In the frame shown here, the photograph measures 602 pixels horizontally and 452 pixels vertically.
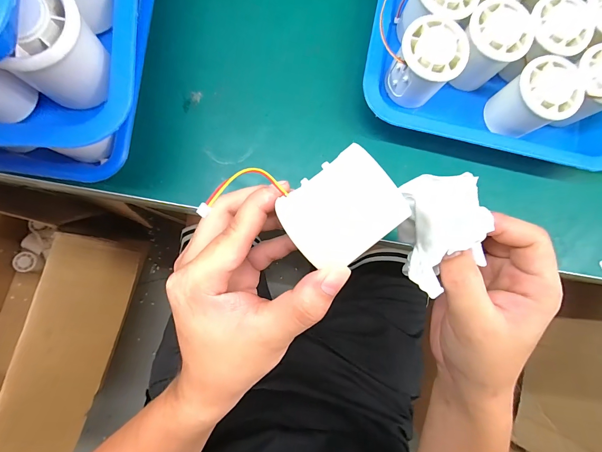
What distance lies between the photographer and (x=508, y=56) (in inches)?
10.08

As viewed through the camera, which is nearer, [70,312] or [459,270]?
[459,270]

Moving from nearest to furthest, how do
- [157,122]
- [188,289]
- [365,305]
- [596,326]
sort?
[188,289] < [157,122] < [365,305] < [596,326]

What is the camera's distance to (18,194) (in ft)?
2.28

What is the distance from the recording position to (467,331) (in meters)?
0.17

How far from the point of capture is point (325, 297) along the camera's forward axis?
0.15 metres

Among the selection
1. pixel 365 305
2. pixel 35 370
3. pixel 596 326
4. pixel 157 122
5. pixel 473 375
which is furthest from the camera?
pixel 596 326

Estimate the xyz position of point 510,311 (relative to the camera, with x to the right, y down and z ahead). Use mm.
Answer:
(128, 52, 176)

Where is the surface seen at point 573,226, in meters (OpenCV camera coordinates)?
(0.286, 0.000, 0.303)

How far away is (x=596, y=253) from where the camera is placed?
300 mm

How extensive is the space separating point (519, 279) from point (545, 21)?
24.1cm

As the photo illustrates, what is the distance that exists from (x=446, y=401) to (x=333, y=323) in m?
0.26

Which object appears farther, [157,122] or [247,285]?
[157,122]

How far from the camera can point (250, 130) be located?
0.29 metres

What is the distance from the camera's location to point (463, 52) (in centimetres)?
24.9

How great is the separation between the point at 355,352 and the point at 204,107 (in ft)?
1.29

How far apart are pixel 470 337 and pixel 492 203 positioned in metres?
0.19

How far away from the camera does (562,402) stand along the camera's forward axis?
653mm

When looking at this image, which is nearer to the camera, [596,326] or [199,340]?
[199,340]

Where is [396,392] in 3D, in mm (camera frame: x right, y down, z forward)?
(134, 233, 407)

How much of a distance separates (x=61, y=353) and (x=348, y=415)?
57.7 centimetres

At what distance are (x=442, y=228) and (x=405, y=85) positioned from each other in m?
0.16

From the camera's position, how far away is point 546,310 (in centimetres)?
17.4
